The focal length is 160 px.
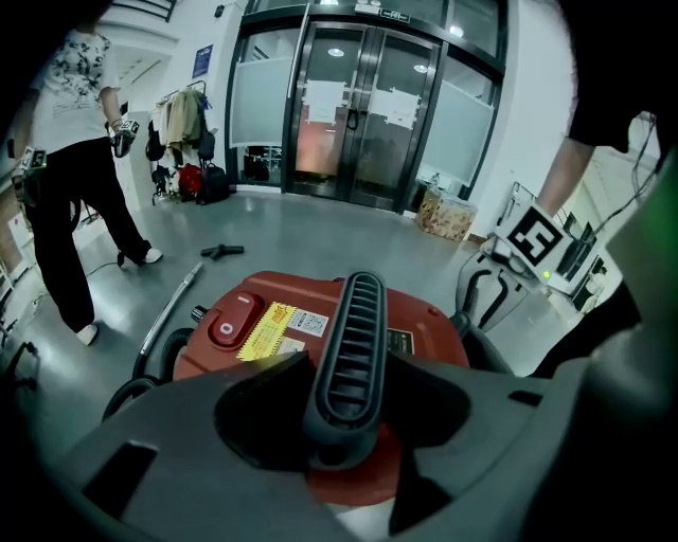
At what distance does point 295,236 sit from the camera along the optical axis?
113.0 cm

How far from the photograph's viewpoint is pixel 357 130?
1559 mm

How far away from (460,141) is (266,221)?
100.02 inches

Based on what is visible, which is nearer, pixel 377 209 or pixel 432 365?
pixel 432 365

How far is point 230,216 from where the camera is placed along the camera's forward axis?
1270 millimetres

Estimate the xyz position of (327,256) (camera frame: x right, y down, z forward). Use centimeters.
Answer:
(-8.9, -9.7, 98.8)

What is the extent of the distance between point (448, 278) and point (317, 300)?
1201 millimetres

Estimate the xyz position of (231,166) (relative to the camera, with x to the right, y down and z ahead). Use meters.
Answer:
(-1.623, -1.552, 1.815)

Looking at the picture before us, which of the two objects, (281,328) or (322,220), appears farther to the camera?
(322,220)

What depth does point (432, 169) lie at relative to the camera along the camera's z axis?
175.5 centimetres

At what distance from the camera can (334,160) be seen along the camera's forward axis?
1.812 meters

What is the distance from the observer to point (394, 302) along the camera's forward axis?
0.161m

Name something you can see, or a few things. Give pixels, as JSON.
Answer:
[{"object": "metal wand", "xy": [170, 307]}]

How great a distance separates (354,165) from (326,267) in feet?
5.449

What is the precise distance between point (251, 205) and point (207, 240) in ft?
2.593

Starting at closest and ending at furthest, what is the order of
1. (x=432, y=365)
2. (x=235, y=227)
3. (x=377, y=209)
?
(x=432, y=365), (x=235, y=227), (x=377, y=209)

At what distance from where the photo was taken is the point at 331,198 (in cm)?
213.8

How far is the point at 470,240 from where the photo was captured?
1978 millimetres
